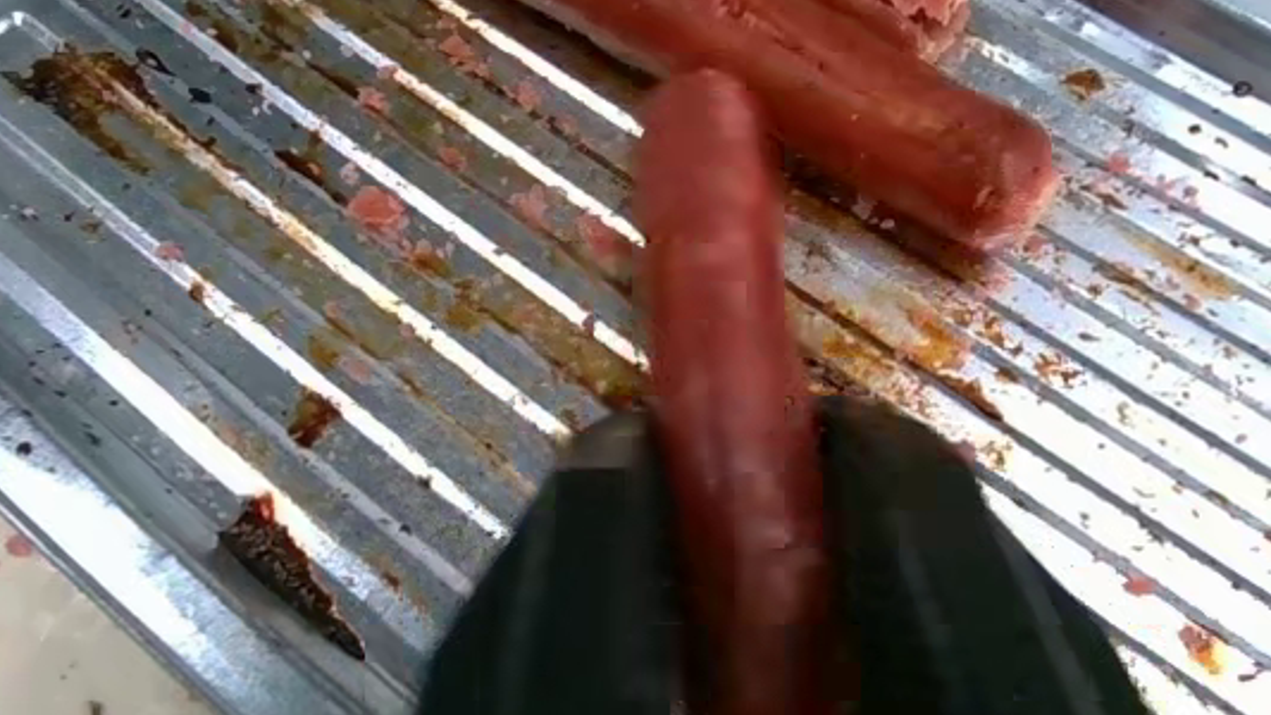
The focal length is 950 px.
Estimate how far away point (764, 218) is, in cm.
10.1
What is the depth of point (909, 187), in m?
0.118
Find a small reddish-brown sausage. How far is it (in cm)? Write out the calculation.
Location: (723, 382)
Endpoints: (679, 507), (822, 495)
Size in the image = √((822 − 679)² + (507 − 495)²) = 144 px
Physical size ≈ 1.3 cm
Depth = focal length × physical size ÷ size in the image = 950 × 1.3 ÷ 144 = 8.6 cm
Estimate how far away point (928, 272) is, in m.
0.123
